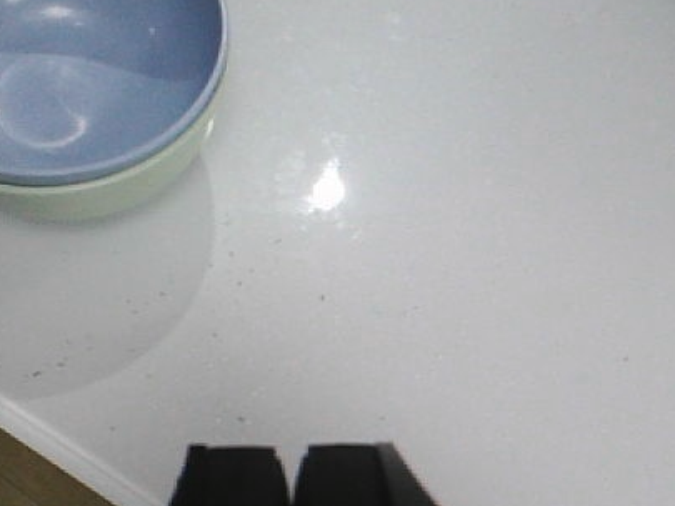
| depth reading for the green bowl | 0.29 m. |
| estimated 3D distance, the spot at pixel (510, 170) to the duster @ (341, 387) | Not in view. |
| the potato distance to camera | No potato in view. |
| blue bowl pixel | (35, 40) |
